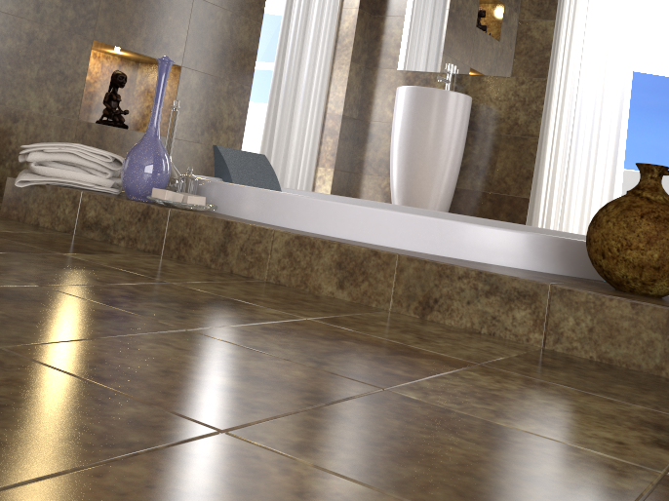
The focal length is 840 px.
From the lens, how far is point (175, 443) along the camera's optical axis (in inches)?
31.0

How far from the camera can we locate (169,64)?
7.61 feet

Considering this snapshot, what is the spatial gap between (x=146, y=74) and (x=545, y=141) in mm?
2309

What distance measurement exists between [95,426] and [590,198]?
4.34 meters

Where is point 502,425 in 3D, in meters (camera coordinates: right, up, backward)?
(0.20, -0.20, -1.05)

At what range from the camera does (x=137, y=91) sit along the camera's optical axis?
4.19 m

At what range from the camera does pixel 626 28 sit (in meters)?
4.70

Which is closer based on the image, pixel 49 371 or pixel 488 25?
pixel 49 371

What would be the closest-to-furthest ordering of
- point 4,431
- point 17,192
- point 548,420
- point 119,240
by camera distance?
point 4,431, point 548,420, point 119,240, point 17,192

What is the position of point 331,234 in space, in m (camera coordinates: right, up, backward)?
(-0.01, 0.04, -2.10)

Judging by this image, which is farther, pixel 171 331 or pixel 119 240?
pixel 119 240

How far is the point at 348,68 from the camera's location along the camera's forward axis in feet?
17.7

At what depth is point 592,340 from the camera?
1659 millimetres

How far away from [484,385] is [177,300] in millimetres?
580

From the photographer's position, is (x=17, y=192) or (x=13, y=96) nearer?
(x=17, y=192)

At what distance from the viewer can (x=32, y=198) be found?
247 cm

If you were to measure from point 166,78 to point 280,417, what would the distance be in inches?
62.9

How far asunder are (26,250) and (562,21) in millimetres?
3835

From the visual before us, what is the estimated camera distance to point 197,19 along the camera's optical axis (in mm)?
4075

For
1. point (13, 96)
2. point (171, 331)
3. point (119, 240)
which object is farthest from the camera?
point (13, 96)

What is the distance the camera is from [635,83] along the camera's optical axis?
19.2 metres

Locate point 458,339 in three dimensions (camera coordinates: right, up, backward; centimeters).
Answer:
(23, -16, -164)

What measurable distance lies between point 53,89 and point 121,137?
0.46 meters
